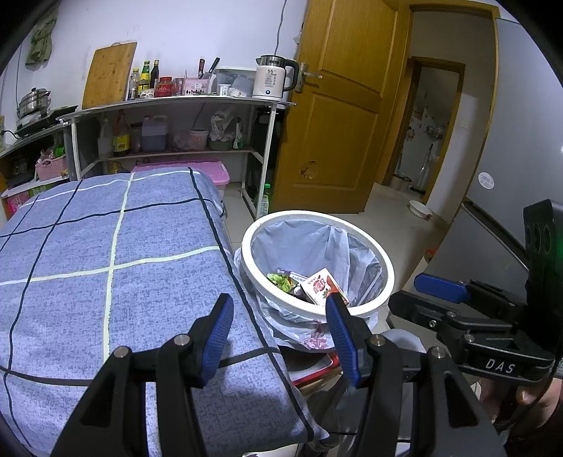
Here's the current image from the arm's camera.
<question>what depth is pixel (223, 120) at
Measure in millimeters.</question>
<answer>1031 millimeters</answer>
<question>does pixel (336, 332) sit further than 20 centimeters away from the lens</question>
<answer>no</answer>
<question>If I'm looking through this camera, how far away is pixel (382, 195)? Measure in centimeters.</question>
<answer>223.1 centimeters</answer>
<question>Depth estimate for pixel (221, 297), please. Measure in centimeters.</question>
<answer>11.1 centimeters</answer>
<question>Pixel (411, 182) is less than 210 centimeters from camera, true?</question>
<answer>no</answer>
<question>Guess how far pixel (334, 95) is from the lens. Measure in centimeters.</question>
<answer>103.2 centimeters</answer>
